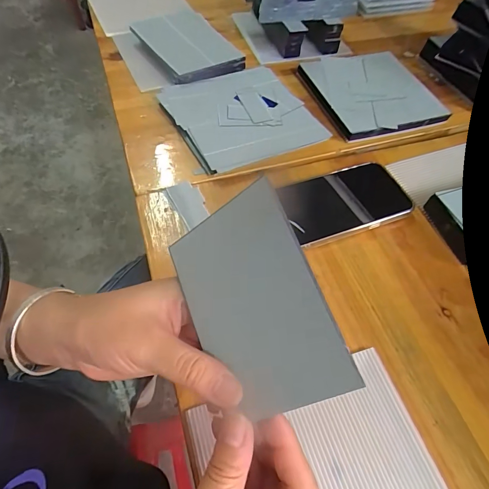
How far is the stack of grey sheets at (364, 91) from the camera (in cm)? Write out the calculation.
Edges: (297, 69), (450, 115)
Physical span ≈ 21.9 cm
Span in pixels = √((450 − 297)² + (115 − 69)²) = 160 px
Focal length ≈ 340 px
Distance = focal length × physical span ÷ span in pixels = 340 × 21.9 ÷ 160 = 46.5 cm
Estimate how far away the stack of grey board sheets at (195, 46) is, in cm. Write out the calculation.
Edges: (130, 25), (244, 67)
Physical span ≈ 17.7 cm
Span in pixels = √((244 − 130)² + (67 − 25)²) = 121 px
Distance = focal length × physical span ÷ span in pixels = 340 × 17.7 ÷ 121 = 49.7 cm
